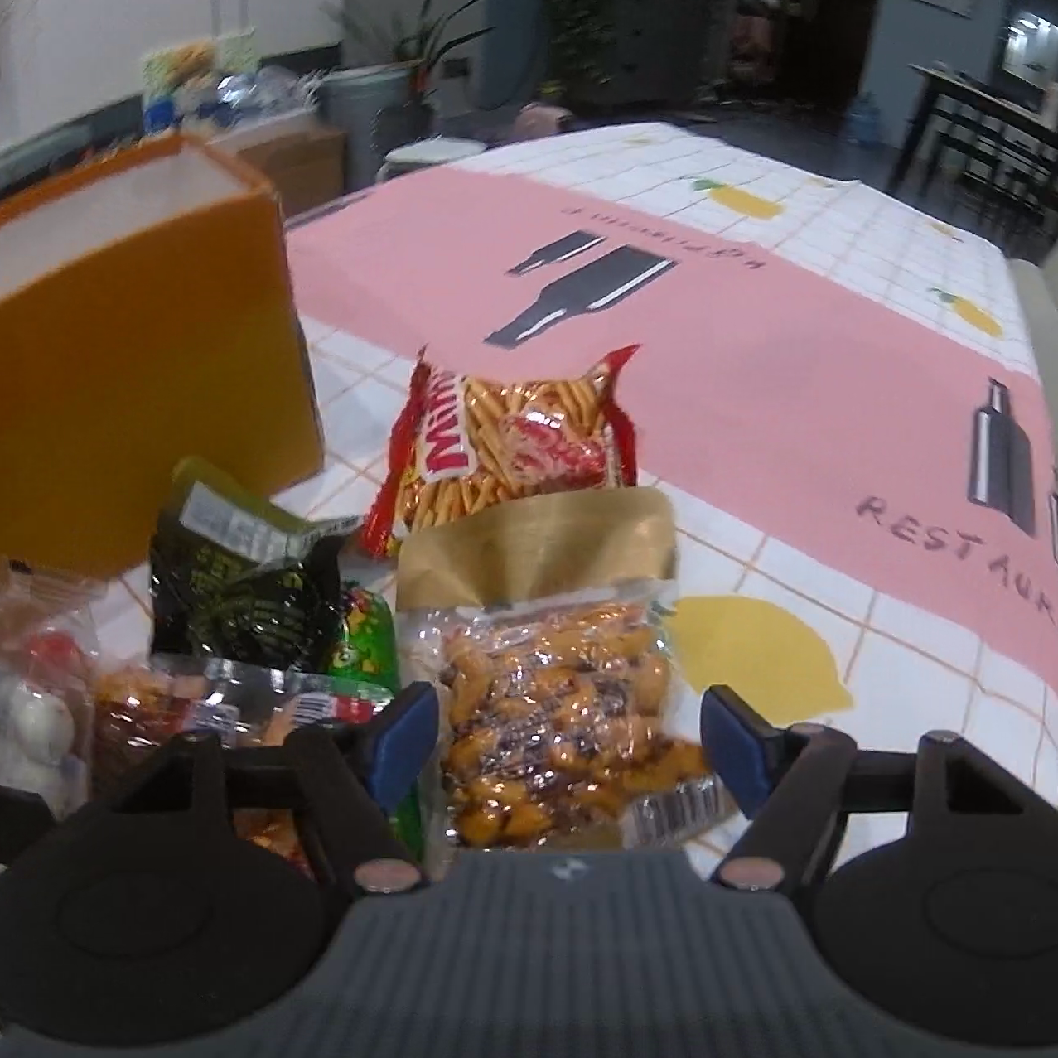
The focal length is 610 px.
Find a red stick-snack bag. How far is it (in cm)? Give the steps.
Pixel: (472, 445)
Endpoints: (389, 456), (634, 446)
Size in the image = √((634 - 389)² + (456 - 446)²) = 245 px
Real size ≈ 7.2 cm
Distance from the camera = focal length · real size / size in the image = 610 · 7.2 / 245 = 17.9 cm
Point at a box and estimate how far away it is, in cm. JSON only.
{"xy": [306, 164], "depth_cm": 114.3}
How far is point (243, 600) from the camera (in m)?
0.137
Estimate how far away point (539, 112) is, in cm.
144.6
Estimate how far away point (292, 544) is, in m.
0.170
